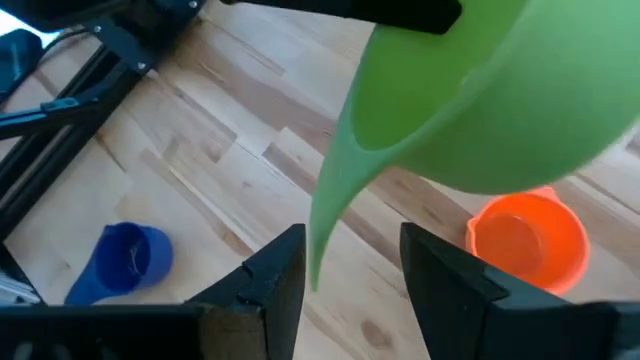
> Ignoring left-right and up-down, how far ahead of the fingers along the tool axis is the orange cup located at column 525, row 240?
6.8 inches.
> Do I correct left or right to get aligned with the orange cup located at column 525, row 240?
Right.
